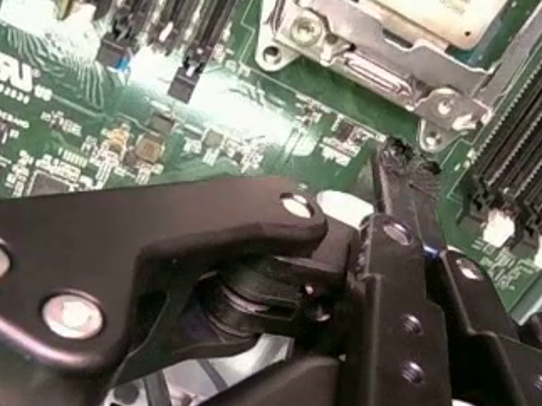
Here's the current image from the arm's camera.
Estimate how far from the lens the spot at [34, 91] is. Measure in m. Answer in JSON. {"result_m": 0.207}
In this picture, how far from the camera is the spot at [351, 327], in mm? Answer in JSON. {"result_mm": 94}
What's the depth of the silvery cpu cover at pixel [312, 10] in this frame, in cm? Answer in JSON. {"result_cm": 18.5}
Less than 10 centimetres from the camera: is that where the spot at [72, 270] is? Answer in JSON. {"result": true}
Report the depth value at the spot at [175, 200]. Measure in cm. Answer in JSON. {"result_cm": 10.1}
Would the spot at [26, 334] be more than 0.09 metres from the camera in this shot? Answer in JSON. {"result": false}
